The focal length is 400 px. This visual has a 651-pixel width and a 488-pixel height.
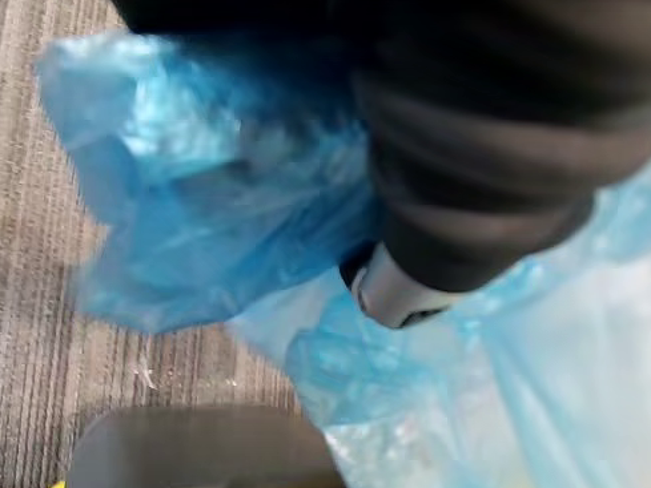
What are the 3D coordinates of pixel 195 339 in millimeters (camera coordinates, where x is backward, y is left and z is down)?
(-557, 183, 135)

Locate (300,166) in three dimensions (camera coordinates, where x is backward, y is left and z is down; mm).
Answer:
(-88, 5, -16)

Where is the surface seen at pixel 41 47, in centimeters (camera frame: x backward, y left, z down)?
(-52.5, 35.1, -24.2)

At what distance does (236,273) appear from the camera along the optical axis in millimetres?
106

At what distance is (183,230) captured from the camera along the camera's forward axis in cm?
9.5

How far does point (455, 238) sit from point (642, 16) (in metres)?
0.035

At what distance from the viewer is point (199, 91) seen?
81 millimetres

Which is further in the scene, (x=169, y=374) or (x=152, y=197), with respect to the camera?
(x=169, y=374)

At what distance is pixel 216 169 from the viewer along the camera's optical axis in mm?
86

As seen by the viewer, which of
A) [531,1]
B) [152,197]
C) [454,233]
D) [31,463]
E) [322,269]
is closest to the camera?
[531,1]

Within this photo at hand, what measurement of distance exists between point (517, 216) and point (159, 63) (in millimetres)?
70

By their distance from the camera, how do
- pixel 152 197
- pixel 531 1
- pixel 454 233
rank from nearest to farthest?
pixel 531 1 < pixel 454 233 < pixel 152 197

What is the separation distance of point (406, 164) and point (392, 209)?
11 mm

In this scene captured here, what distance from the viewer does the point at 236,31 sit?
0.080 metres

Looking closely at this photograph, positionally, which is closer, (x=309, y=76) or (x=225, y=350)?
(x=309, y=76)

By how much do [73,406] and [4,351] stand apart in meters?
0.099

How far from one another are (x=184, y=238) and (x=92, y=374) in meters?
0.502

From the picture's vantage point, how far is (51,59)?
83mm

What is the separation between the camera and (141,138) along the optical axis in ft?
0.269

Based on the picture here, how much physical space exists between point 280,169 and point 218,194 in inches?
0.58

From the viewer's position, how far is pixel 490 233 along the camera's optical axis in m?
0.065

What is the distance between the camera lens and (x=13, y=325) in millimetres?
469

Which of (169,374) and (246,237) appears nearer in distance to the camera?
(246,237)
